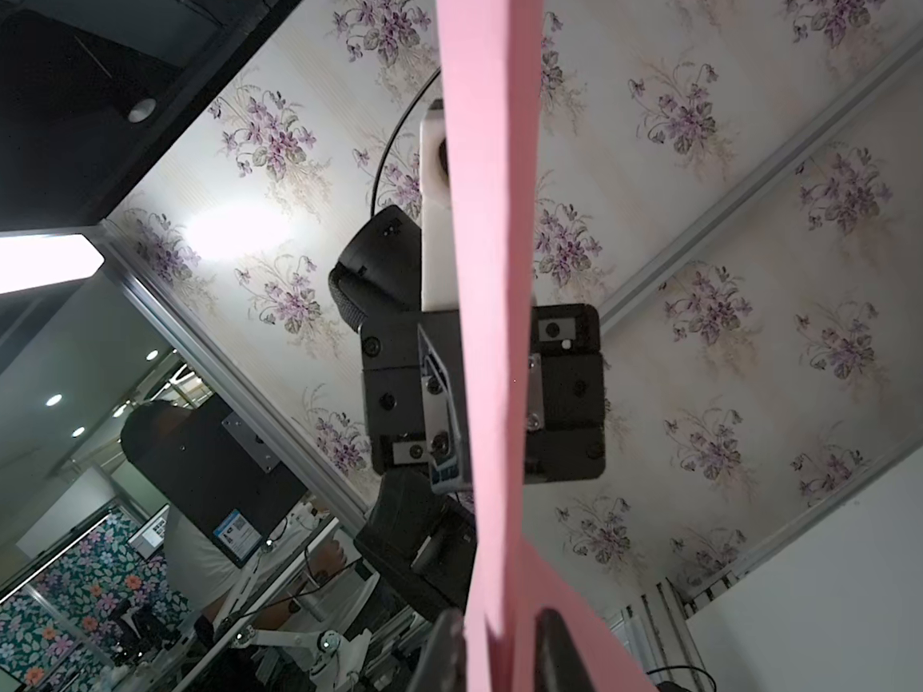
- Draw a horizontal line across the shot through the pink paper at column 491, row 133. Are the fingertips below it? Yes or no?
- Yes.
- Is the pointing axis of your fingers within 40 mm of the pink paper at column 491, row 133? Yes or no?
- No.
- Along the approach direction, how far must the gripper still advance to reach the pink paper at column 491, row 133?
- 0.7 cm.
